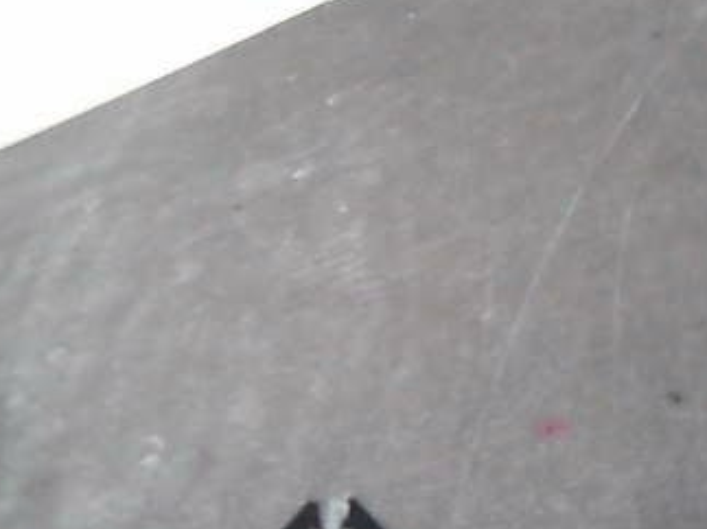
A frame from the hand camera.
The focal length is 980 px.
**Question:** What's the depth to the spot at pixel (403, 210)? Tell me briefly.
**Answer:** Its depth is about 44.4 cm.

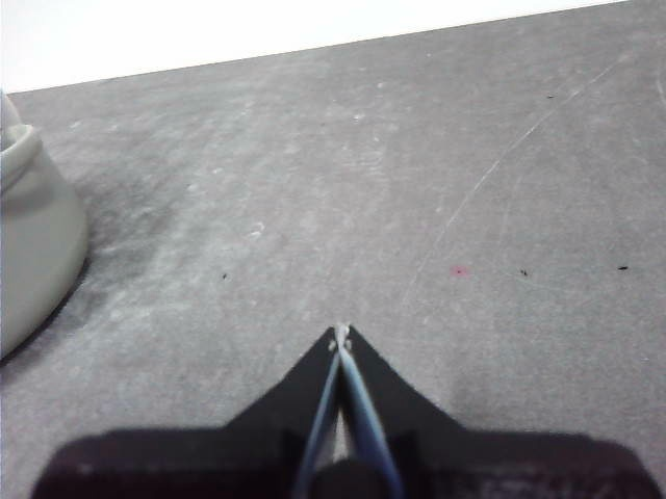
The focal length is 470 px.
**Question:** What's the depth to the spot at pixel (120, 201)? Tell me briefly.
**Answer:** Its depth is about 44.2 cm.

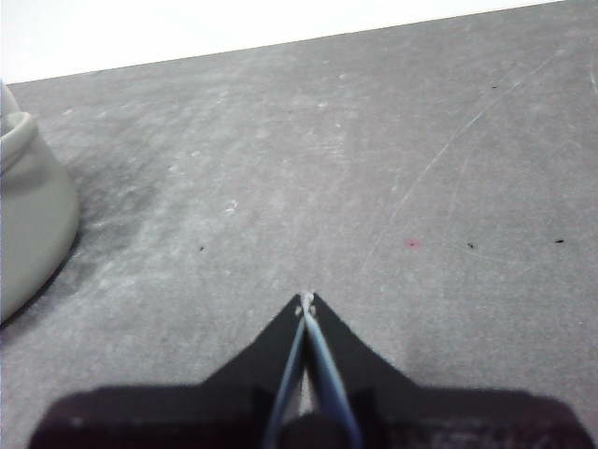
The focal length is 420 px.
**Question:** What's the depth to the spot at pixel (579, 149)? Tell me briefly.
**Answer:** Its depth is about 33.3 cm.

